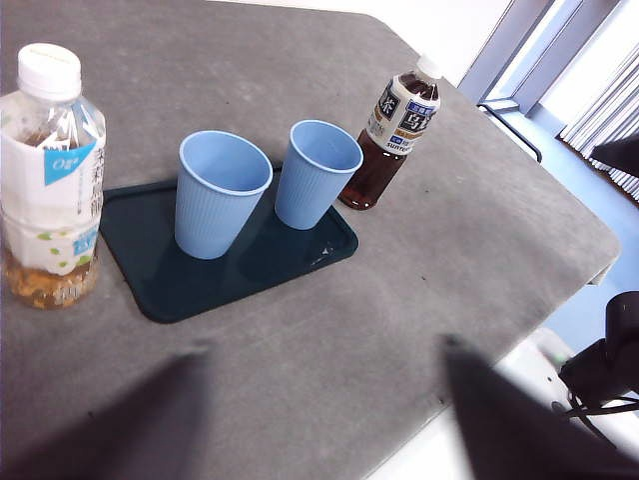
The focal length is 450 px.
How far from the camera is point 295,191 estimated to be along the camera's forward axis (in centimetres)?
49.4

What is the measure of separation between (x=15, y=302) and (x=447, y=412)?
0.40 metres

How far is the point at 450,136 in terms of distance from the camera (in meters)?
0.86

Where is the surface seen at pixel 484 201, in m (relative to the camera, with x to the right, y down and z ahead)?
(0.263, -0.065, 0.757)

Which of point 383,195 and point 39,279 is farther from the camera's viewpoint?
point 383,195

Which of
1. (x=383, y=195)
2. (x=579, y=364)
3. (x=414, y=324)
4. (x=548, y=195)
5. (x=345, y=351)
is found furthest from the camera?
(x=548, y=195)

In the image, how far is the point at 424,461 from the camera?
41.5cm

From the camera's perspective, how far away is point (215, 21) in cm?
78.9

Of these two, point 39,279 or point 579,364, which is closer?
point 39,279

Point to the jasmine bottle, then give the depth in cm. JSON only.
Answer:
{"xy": [49, 175], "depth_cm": 27.2}

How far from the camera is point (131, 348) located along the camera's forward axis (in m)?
0.38

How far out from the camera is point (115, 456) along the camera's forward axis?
74 mm

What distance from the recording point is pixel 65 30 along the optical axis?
61.4 centimetres

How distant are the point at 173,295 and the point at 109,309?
5.4cm

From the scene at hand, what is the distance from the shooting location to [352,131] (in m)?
0.73

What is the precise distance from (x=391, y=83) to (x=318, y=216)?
0.17 meters

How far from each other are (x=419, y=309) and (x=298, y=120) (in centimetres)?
34.4

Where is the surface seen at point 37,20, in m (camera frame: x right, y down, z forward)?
(-0.387, -0.294, 0.605)
